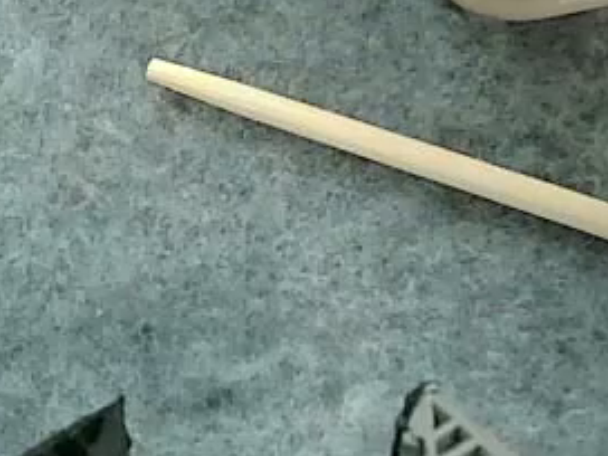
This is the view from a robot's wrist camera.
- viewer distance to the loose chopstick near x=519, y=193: 171 mm.
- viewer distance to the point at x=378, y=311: 171 mm.
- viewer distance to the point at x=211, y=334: 172 mm.
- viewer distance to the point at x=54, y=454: 117 mm.
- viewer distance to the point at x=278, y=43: 184 mm.
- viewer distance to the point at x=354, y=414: 167 mm.
